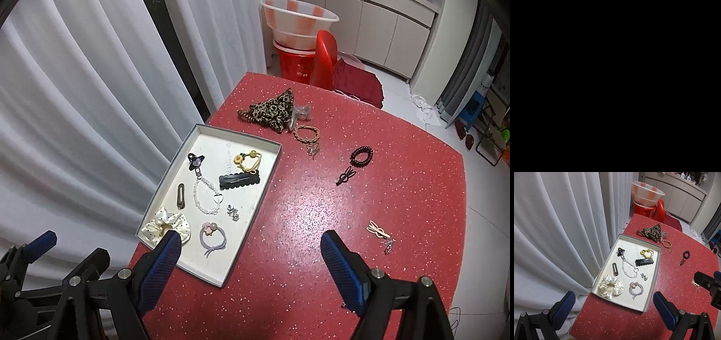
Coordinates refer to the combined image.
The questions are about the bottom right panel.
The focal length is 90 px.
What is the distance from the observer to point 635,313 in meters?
0.295

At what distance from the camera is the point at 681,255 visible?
0.425 meters

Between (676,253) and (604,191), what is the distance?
58.3cm

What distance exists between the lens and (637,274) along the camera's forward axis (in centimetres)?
36.8

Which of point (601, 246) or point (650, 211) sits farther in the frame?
point (650, 211)

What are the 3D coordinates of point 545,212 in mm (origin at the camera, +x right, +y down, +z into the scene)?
(-214, -142, 202)

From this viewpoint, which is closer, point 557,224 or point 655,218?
point 557,224

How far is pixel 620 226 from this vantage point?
3.359 feet

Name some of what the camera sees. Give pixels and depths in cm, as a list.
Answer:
- cream polka-dot scrunchie [610,288]: 32.8 cm

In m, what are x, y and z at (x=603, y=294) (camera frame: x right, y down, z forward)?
(-0.047, 0.134, 0.304)

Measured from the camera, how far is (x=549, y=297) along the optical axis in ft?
1.139

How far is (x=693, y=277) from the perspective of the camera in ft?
1.173

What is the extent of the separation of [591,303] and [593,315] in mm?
49

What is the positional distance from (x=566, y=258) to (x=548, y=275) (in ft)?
0.424

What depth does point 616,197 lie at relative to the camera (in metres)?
0.627

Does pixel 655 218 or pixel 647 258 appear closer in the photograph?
pixel 647 258

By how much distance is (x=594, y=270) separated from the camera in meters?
0.728

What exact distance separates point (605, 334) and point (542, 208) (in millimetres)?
473
